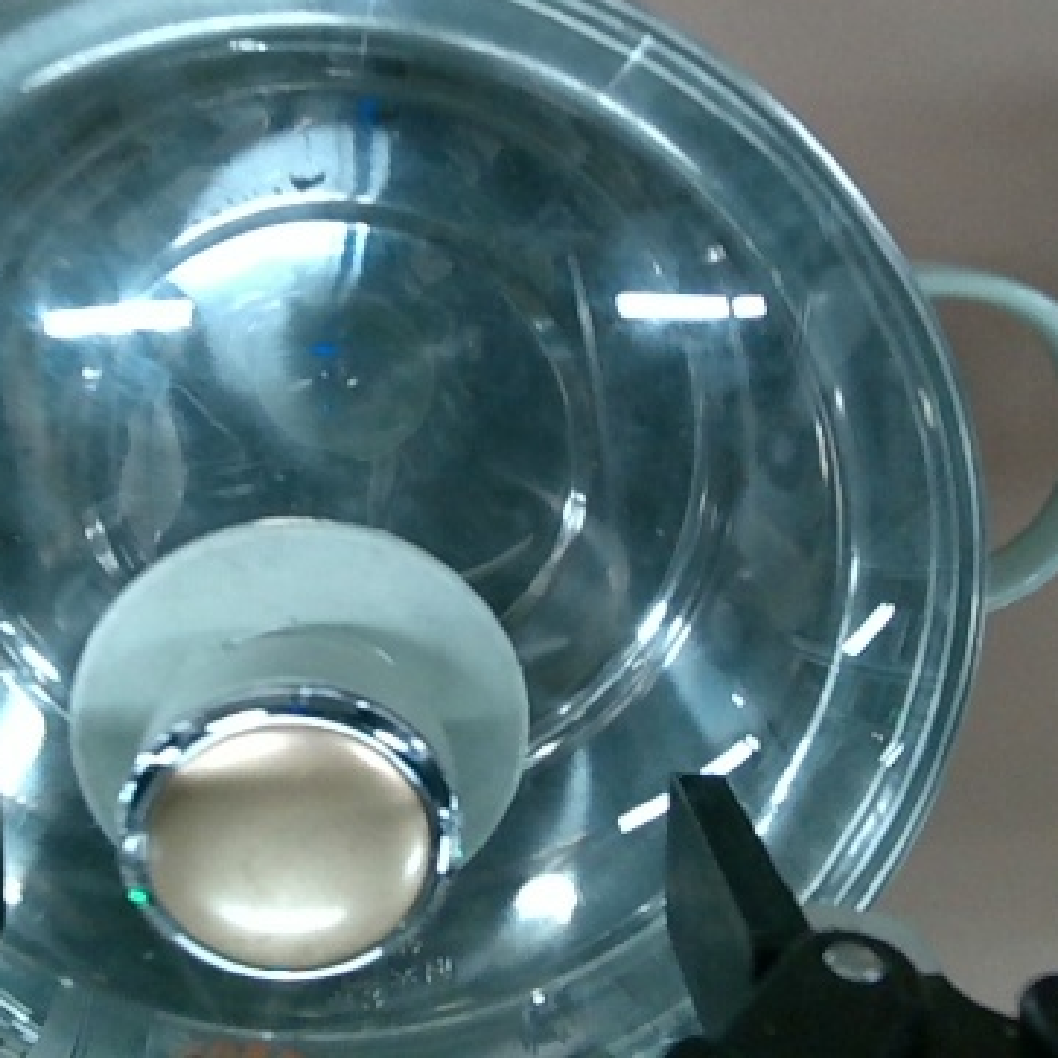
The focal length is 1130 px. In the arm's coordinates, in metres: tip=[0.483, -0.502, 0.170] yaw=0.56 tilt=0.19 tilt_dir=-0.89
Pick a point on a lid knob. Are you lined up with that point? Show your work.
Lid knob: pixel (284, 832)
Spot straight below the gripper: (337, 798)
Offset right in the image ≈ -0.006 m
Offset up in the image ≈ 0.009 m, ignoring height (the point only appears below the landing spot because of the viewpoint)
Image right, in the arm's axes = (cos(yaw), sin(yaw)) = (cos(0.56), sin(0.56)) = (0.847, 0.531)
Image up, in the arm's axes = (-sin(yaw), cos(yaw)) = (-0.531, 0.847)
Move = offset right · image right + offset up · image up = -0.006 · (0.847, 0.531) + 0.009 · (-0.531, 0.847) = (-0.010, 0.004) m
New position = tip + move = (0.483, -0.502) + (-0.010, 0.004) = (0.473, -0.498) m
Length of the move = √((-0.010)² + 0.004²) = 0.011 m
Lined up (within 0.02 m)? 0.011 < 0.02, so yes
